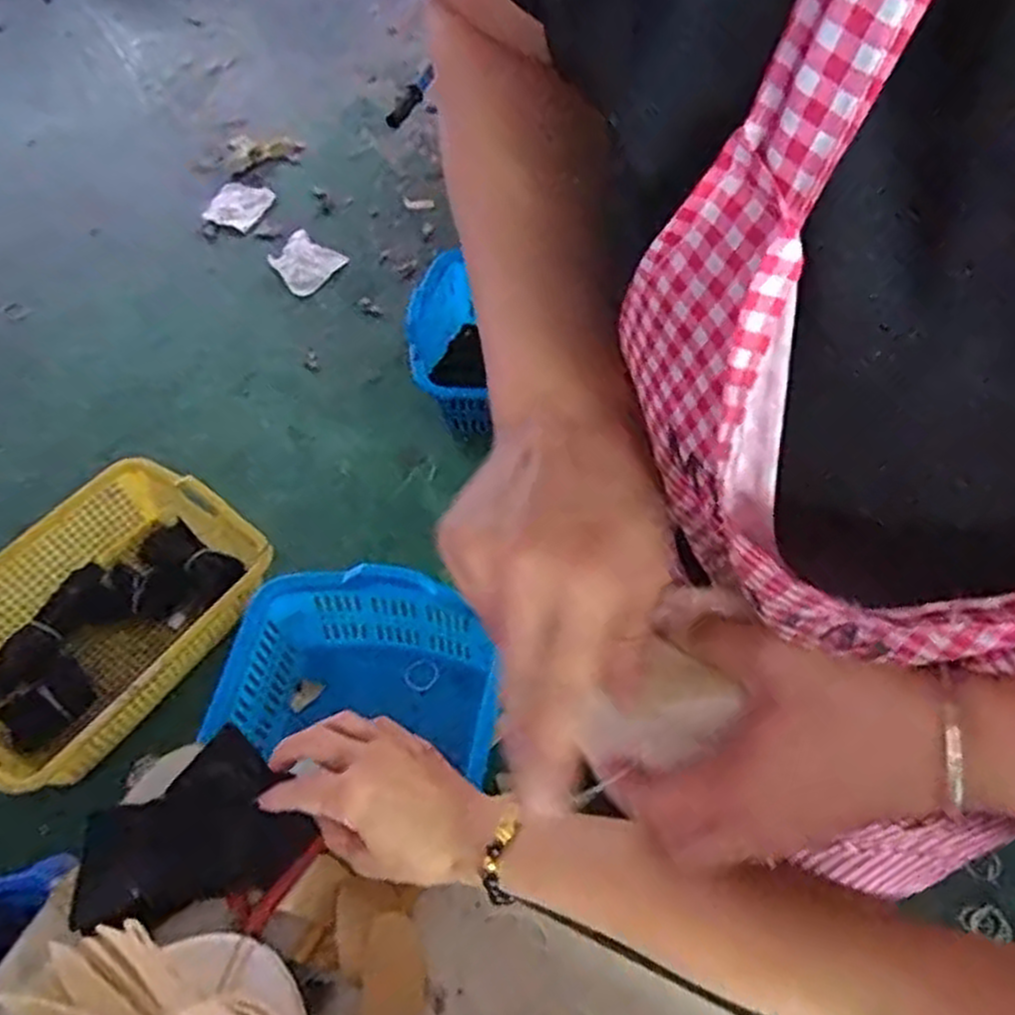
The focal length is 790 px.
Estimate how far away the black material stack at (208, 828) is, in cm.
48.2
